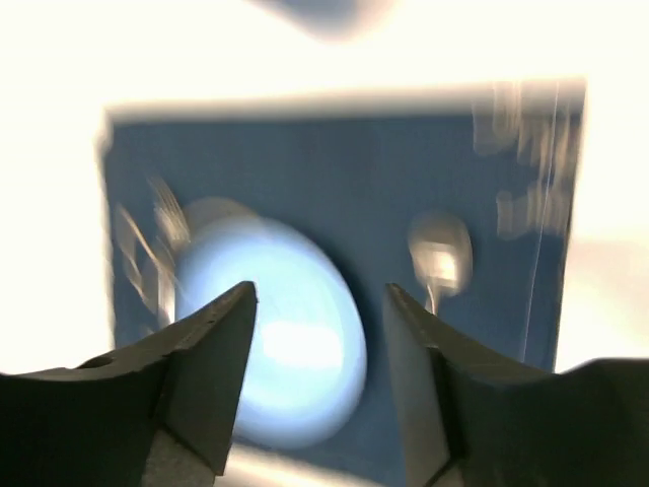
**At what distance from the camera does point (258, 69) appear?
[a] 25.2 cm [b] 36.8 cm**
[b] 36.8 cm

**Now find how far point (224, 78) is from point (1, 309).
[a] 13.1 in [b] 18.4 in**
[b] 18.4 in

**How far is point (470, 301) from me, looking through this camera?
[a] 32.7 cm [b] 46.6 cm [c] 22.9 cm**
[a] 32.7 cm

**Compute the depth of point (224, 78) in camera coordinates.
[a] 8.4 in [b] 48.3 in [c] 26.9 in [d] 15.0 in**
[d] 15.0 in

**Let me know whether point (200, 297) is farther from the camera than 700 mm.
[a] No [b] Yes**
[a] No

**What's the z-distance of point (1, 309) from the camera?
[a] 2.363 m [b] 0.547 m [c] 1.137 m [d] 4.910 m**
[b] 0.547 m

